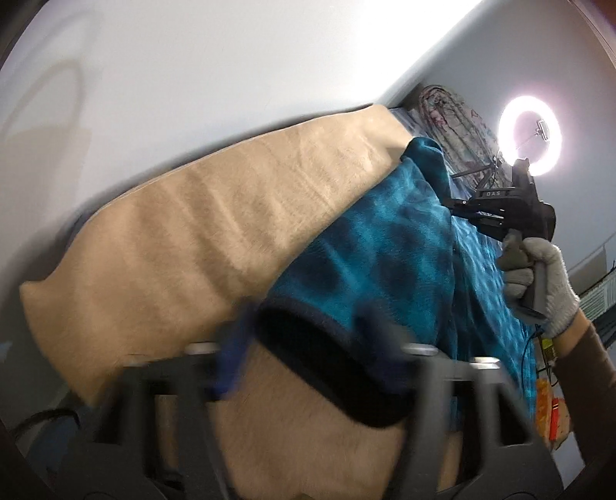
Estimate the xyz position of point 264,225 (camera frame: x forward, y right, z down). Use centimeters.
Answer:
(14.4, -2.7, -1.2)

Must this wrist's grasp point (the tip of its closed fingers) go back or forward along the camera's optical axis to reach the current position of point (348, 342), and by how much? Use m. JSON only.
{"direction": "back", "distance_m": 0.039}

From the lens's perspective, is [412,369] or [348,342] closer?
[412,369]

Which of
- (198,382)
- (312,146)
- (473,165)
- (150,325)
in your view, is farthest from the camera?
(473,165)

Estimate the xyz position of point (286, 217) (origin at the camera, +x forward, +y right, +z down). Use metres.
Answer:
(0.155, -0.014, -0.018)

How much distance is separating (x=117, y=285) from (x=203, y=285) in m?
0.04

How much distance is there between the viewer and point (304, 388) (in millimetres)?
108

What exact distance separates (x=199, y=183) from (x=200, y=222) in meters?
0.03

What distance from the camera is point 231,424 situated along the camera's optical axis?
0.265ft

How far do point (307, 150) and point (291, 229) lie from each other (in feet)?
0.29

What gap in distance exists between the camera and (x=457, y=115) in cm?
80.3

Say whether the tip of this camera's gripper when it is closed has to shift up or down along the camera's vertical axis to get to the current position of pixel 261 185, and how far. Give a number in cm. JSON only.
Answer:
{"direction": "up", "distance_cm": 7.6}

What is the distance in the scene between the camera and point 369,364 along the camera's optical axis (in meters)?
0.08

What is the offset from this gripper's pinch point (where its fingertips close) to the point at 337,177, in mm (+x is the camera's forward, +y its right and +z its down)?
(77, 27, -96)

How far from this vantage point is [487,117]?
2.542 feet

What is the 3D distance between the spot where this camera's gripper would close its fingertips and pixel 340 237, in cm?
5.1

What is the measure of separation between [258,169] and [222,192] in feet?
0.12

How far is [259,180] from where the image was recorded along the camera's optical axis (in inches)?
6.19

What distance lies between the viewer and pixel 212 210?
12.8 cm

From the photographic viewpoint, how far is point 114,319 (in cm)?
7.5

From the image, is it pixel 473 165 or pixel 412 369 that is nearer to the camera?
pixel 412 369

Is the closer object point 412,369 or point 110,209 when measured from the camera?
point 412,369

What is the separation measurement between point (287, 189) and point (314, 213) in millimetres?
26

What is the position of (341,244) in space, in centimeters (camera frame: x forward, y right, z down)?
(15.0, 2.1, -0.1)

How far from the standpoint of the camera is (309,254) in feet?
0.46

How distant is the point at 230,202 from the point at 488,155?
3.808 feet

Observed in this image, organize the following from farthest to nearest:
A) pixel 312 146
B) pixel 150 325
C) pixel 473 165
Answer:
pixel 473 165, pixel 312 146, pixel 150 325
